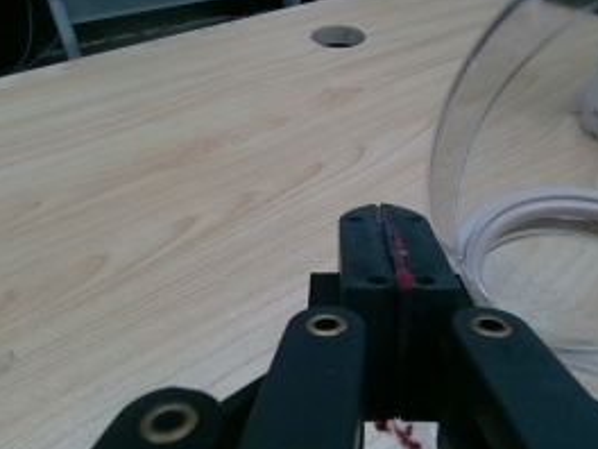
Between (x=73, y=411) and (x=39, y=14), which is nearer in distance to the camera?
(x=73, y=411)

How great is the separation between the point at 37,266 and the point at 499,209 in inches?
8.74

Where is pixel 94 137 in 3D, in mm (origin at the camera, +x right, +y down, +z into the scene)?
(-135, -58, 335)

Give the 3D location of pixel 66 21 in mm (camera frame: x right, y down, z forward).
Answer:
(-652, -573, 1420)

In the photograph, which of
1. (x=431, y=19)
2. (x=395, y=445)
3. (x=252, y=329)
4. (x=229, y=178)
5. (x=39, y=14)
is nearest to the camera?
(x=395, y=445)

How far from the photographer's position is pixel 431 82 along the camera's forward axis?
1.240 ft

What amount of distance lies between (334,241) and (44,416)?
14.7 centimetres

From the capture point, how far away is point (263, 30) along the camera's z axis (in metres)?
0.455

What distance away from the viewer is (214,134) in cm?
33.3

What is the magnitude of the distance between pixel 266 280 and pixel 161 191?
0.306 feet

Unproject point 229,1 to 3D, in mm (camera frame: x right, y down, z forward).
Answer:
(-229, -748, 1655)

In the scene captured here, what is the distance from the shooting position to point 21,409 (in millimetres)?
199

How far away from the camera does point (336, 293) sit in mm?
90

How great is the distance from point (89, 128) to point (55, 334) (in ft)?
0.552

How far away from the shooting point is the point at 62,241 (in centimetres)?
26.5

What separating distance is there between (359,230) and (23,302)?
0.197 m

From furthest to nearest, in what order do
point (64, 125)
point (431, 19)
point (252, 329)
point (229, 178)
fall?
point (431, 19)
point (64, 125)
point (229, 178)
point (252, 329)

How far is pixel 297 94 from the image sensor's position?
0.370 metres

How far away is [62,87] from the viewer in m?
0.384

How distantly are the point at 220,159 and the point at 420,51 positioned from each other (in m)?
0.217

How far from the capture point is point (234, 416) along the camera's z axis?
0.063 meters

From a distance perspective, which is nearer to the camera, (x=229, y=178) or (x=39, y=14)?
(x=229, y=178)

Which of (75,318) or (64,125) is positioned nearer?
(75,318)
